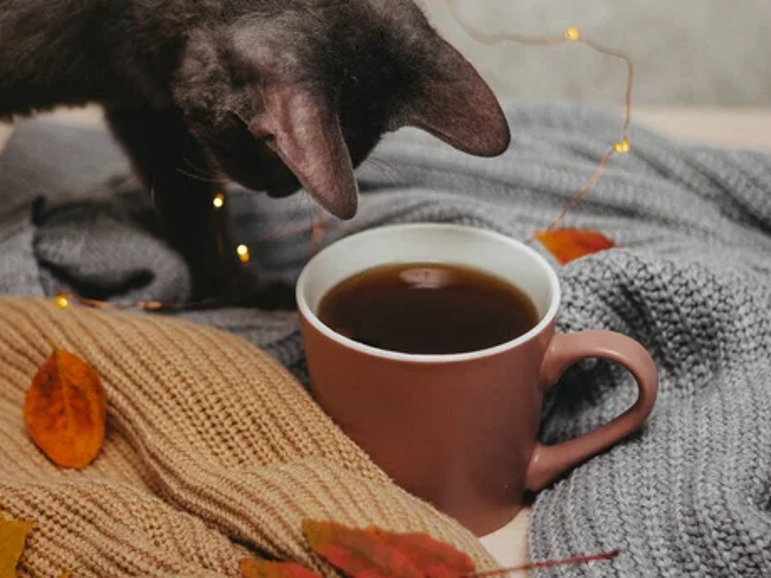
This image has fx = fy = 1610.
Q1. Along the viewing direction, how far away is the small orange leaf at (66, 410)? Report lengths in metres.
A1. 0.571

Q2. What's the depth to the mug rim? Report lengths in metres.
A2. 0.507

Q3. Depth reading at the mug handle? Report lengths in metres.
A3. 0.546

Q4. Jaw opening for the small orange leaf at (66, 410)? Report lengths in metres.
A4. 0.029

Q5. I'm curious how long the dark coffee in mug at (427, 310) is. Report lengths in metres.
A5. 0.076

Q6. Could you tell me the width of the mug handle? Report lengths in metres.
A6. 0.038

